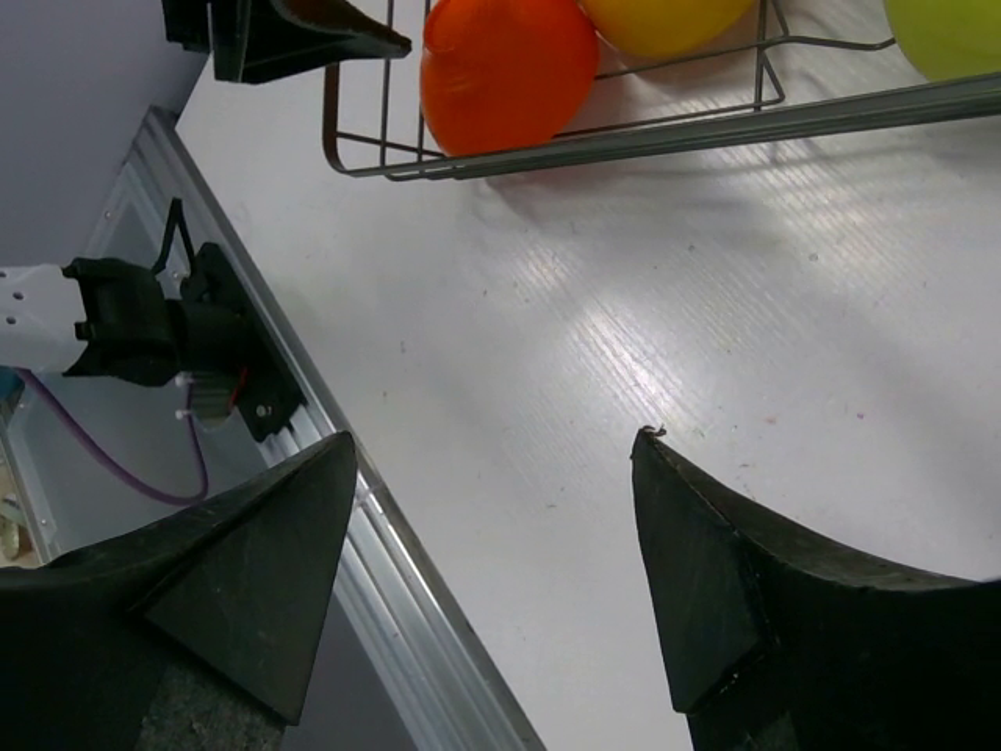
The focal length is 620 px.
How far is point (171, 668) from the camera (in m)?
0.07
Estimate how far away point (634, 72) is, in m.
0.36
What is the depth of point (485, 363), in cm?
42.3
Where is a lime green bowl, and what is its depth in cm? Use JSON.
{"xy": [950, 38], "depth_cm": 20.2}
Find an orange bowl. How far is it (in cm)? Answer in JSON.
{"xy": [509, 66], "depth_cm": 31.9}
